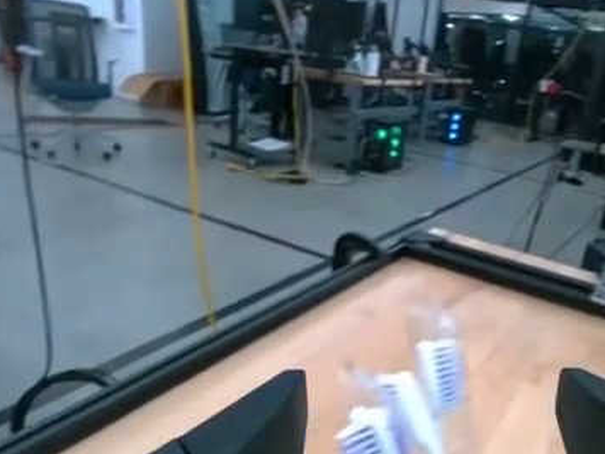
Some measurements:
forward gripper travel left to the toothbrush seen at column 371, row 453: 2.0 in.
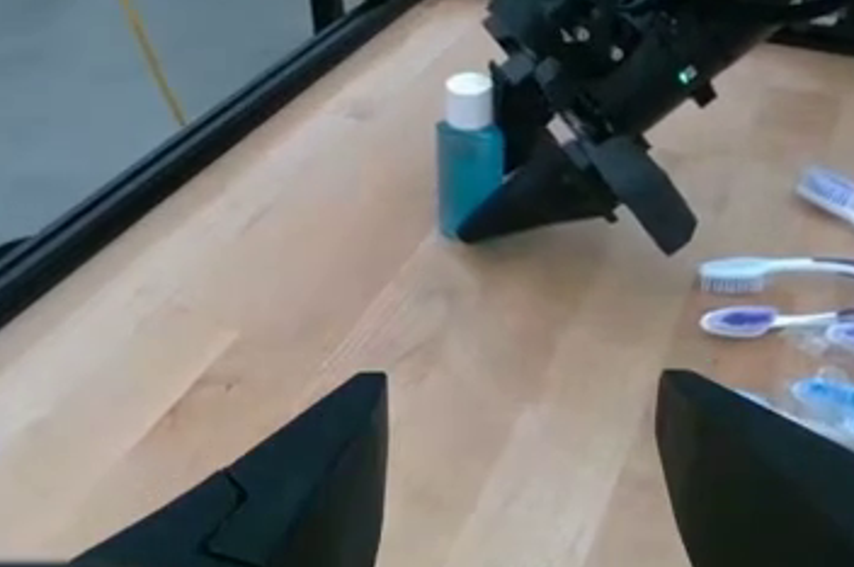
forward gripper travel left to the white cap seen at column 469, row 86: 11.1 in.
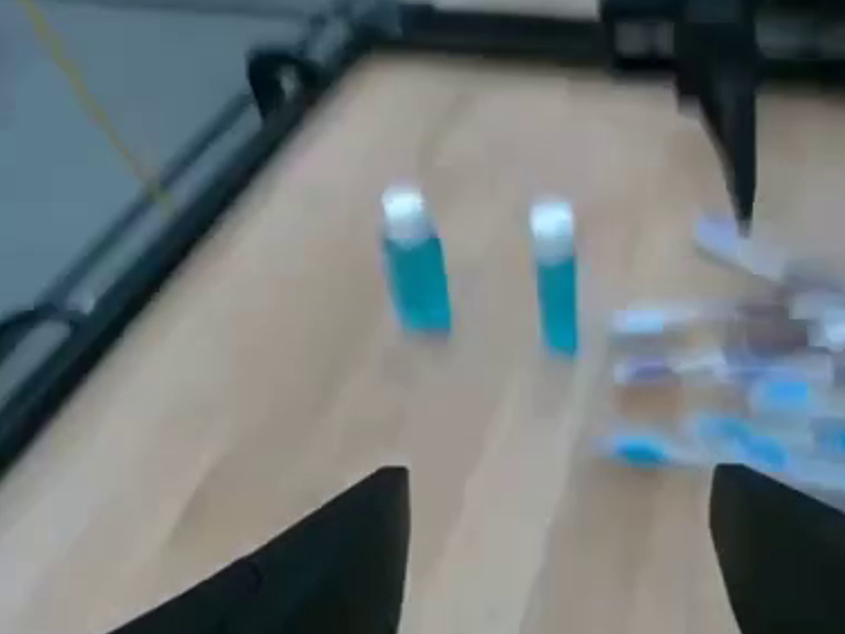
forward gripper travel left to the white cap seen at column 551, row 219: 10.9 in.
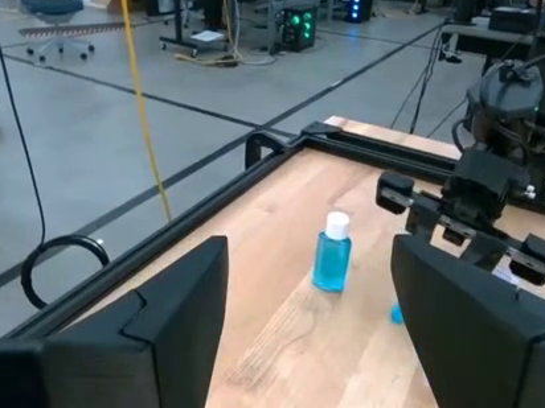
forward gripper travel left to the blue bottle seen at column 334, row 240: 11.5 in.
